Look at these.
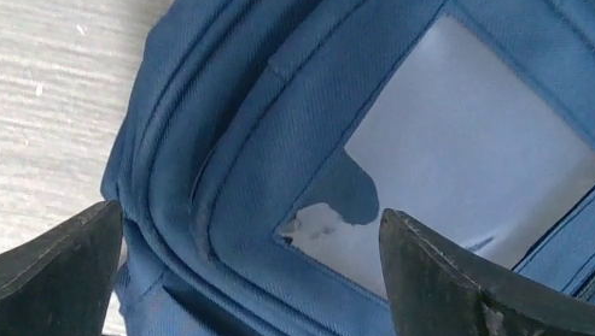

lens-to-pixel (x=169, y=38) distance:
149 millimeters
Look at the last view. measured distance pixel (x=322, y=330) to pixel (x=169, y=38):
110 millimeters
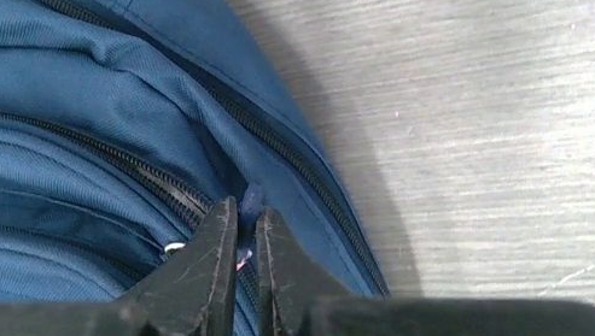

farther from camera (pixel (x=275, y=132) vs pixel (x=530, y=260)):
pixel (x=530, y=260)
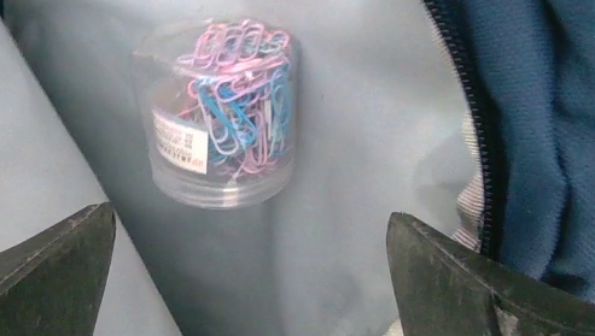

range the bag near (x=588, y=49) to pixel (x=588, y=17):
7 millimeters
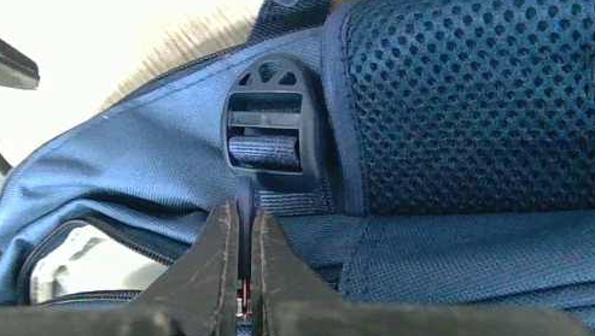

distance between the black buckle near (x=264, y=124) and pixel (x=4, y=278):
142 millimeters
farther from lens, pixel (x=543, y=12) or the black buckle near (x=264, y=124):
the black buckle near (x=264, y=124)
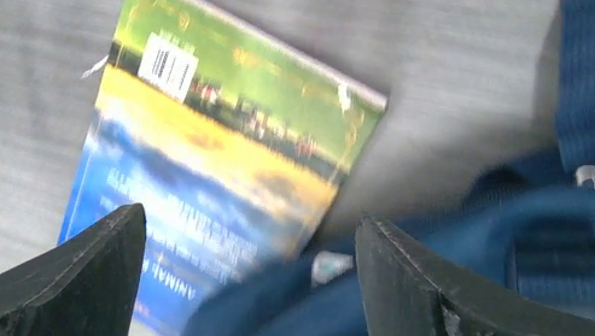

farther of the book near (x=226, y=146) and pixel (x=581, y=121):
the book near (x=226, y=146)
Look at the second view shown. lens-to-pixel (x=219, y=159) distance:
187 millimeters
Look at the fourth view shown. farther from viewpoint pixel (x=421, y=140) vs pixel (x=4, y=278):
pixel (x=4, y=278)
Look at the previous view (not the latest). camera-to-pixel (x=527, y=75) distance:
132 millimeters
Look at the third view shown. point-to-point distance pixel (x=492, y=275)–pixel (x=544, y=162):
40 millimeters
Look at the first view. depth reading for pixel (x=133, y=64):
214 millimeters
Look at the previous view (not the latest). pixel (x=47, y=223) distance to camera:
198 millimeters
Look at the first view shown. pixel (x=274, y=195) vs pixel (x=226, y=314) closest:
pixel (x=274, y=195)
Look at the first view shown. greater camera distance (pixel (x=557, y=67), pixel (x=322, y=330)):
pixel (x=322, y=330)
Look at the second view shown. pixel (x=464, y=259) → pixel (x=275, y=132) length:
116 millimeters
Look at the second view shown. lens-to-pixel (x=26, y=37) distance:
194 millimeters
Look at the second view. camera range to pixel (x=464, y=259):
247 millimeters
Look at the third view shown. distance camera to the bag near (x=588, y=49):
114 millimeters
